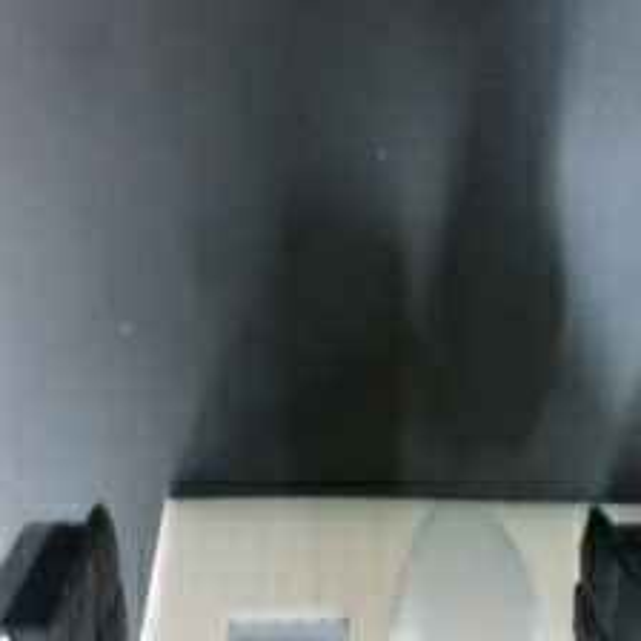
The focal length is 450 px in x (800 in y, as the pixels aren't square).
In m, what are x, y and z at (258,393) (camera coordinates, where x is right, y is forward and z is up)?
(-0.014, 0.097, -0.009)

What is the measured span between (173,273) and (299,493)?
0.04m

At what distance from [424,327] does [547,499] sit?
46 mm

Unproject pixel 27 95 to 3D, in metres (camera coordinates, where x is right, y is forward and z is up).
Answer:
(-0.048, 0.073, 0.020)

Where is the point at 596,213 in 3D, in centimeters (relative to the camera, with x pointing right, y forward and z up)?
(4.9, 8.1, 1.0)

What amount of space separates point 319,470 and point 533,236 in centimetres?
5.4

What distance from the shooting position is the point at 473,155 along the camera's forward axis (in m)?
0.08

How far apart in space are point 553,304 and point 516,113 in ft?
0.09

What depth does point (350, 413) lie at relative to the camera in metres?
0.10

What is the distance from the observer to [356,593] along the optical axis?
0.321 feet

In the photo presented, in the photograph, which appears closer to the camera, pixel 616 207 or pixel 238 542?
pixel 616 207

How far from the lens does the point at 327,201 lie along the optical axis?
0.08 m

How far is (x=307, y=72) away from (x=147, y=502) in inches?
2.89

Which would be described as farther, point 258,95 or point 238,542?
point 238,542

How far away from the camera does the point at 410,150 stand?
0.08 meters

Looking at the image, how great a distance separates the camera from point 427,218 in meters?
0.08

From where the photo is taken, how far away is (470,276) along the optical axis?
0.282 feet

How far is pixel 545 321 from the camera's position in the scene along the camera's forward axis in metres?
0.09

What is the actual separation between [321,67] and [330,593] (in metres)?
0.06

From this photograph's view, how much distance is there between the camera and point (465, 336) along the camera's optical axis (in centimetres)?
9.1
